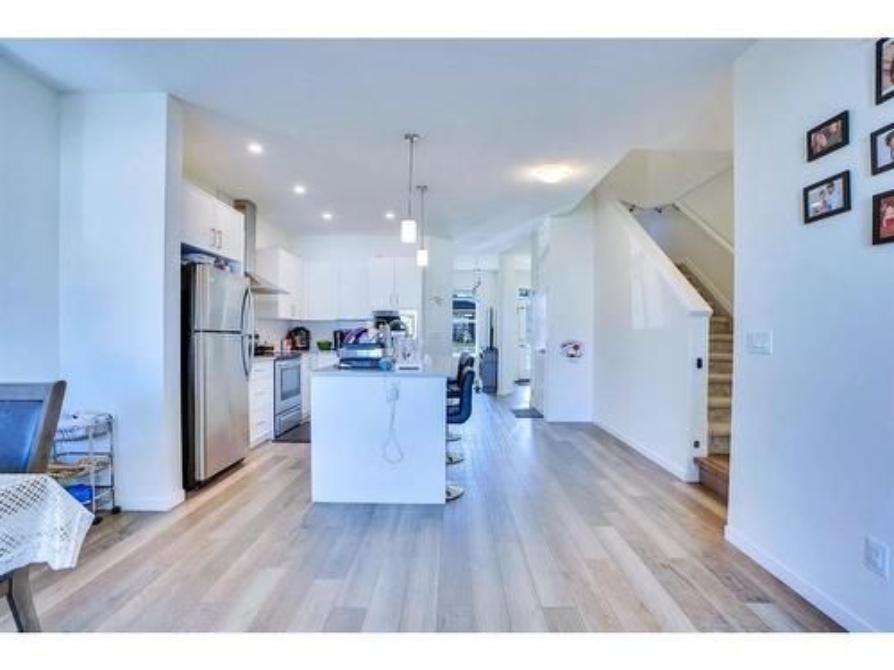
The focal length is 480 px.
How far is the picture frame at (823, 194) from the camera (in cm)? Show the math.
Edges: (802, 205), (851, 189)
Real size ≈ 21.8 cm
Apparent size = √((851 − 802)² + (205 − 189)²) = 52 px
Depth = focal length × real size ÷ apparent size = 480 × 21.8 ÷ 52 = 201.2 cm
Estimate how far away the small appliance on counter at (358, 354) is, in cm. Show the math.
Edges: (338, 355), (384, 355)
Real size ≈ 33.1 cm
Apparent size = 384 − 338 = 46 px
Depth = focal length × real size ÷ apparent size = 480 × 33.1 ÷ 46 = 345.4 cm
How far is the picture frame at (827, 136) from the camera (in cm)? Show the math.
Edges: (848, 111), (807, 161)
Real size ≈ 27.7 cm
Apparent size = √((848 − 807)² + (161 − 111)²) = 65 px
Depth = focal length × real size ÷ apparent size = 480 × 27.7 ÷ 65 = 204.6 cm
